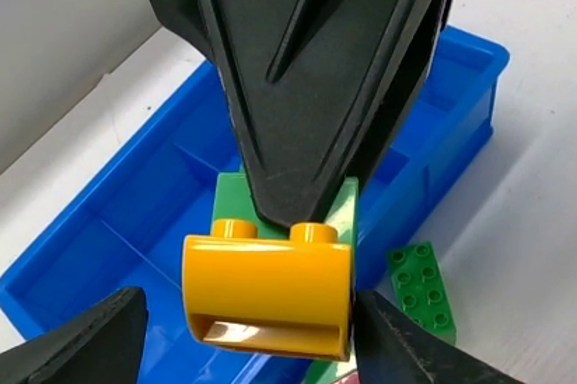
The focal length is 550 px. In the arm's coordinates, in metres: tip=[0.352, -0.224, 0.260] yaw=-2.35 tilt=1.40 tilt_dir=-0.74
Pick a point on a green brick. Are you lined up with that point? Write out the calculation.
Green brick: pixel (341, 209)
Spot straight below the gripper: (247, 301)
Gap right in the image ≈ 0.031 m
Gap up in the image ≈ 0.004 m
Image right, in the arm's axes = (cos(yaw), sin(yaw)) = (cos(-2.35), sin(-2.35)) = (-0.703, -0.711)
Image up, in the arm's axes = (-sin(yaw), cos(yaw)) = (0.711, -0.703)
Move = gap right × image right + gap up × image up = 0.031 × (-0.703, -0.711) + 0.004 × (0.711, -0.703) = (-0.019, -0.025) m
New position = tip + move = (0.352, -0.224) + (-0.019, -0.025) = (0.333, -0.249) m
Length of the move = √((-0.019)² + (-0.025)²) = 0.031 m
Lined up (within 0.02 m)? 0.031 ≥ 0.02, so no
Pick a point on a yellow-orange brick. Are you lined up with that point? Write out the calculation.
Yellow-orange brick: pixel (266, 295)
Spot straight below the gripper: (247, 301)
Gap right in the image ≈ 0.016 m
Gap up in the image ≈ -0.016 m
Image right, in the arm's axes = (cos(yaw), sin(yaw)) = (cos(-2.35), sin(-2.35)) = (-0.703, -0.711)
Image up, in the arm's axes = (-sin(yaw), cos(yaw)) = (0.711, -0.703)
Move = gap right × image right + gap up × image up = 0.016 × (-0.703, -0.711) + (-0.016) × (0.711, -0.703) = (-0.023, 0.000) m
New position = tip + move = (0.352, -0.224) + (-0.023, 0.000) = (0.329, -0.224) m
Length of the move = √((-0.023)² + 0.000²) = 0.023 m
Lined up (within 0.02 m)? 0.023 ≥ 0.02, so no
